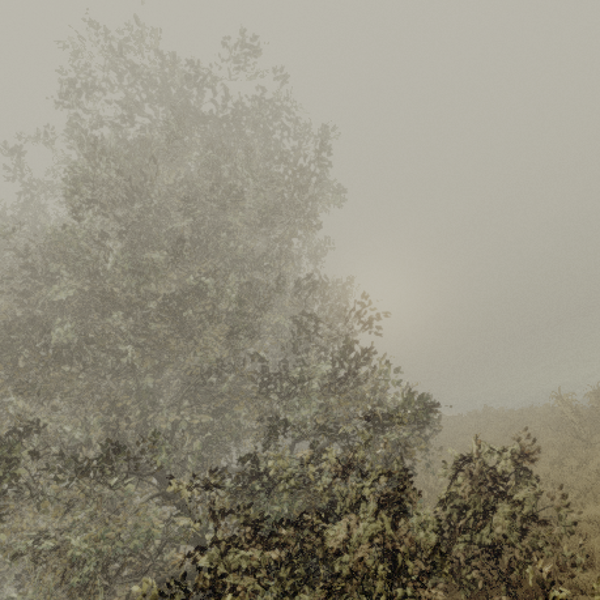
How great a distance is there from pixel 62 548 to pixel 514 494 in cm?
834

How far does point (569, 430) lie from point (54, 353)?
16970 mm

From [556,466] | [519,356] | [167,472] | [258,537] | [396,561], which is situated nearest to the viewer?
[396,561]

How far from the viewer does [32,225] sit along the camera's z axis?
14.5m

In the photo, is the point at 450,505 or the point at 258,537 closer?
the point at 258,537

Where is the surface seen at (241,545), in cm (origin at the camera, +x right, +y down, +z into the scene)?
(-78, 335, 558)

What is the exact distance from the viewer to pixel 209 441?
11.6 metres

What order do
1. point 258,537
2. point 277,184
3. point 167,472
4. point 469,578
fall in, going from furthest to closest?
point 277,184 → point 167,472 → point 469,578 → point 258,537

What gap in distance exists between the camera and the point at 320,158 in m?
12.1

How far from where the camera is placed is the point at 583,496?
429 inches

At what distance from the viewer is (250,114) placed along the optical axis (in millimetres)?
12793

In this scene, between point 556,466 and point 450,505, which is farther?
point 556,466

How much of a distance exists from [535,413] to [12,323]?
21.8 m

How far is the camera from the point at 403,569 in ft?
17.7

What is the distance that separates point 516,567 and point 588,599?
63.1 inches

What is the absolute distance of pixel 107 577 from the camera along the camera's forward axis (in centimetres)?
697

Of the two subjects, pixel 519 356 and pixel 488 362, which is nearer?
pixel 519 356

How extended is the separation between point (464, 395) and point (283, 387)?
33591 mm

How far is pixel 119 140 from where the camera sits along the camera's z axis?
11.7 m
